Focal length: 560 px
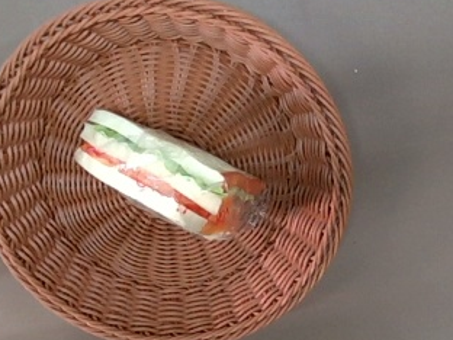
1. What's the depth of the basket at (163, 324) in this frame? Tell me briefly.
Estimated at 494 millimeters.
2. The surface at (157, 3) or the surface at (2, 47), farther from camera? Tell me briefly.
The surface at (2, 47), it's more distant.
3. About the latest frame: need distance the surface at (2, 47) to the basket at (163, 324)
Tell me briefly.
It's about 271 millimeters.
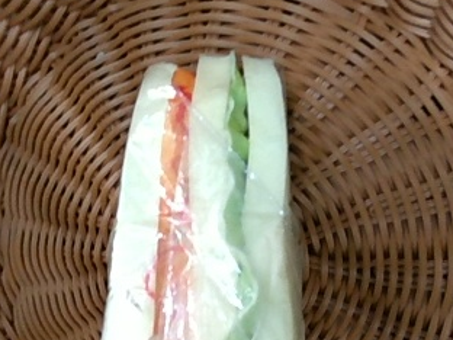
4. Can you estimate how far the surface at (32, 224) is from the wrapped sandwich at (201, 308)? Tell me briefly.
About 132 millimeters.
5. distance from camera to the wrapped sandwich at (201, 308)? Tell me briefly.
About 159 millimeters from the camera.
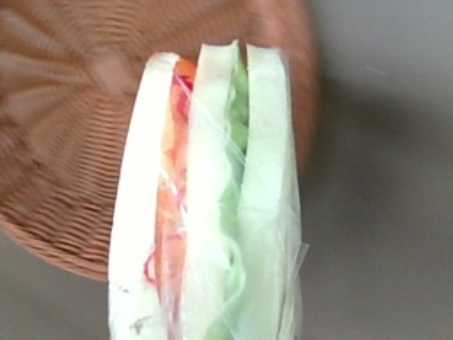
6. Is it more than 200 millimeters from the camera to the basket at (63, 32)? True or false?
True
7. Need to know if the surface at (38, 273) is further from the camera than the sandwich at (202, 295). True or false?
True
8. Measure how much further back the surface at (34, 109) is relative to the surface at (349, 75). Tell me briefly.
It's 79 millimeters deeper.
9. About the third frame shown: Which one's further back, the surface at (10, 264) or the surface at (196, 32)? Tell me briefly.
I'd go with the surface at (10, 264).
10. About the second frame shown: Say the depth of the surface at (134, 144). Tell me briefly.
177 millimeters, roughly.
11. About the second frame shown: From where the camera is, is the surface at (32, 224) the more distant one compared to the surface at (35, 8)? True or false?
True
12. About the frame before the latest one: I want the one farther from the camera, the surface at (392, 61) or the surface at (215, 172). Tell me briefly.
The surface at (392, 61), I'd say.
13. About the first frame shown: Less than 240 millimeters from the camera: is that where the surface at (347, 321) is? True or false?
False
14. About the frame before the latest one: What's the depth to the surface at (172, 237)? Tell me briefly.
Roughly 167 millimeters from the viewpoint.
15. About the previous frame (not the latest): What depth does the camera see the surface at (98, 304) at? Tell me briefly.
The depth is 258 millimeters.
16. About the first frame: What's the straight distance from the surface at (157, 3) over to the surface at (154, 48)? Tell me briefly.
Roughly 59 millimeters in a straight line.
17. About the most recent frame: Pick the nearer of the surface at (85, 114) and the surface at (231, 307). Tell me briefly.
Pretty sure it's the surface at (231, 307).
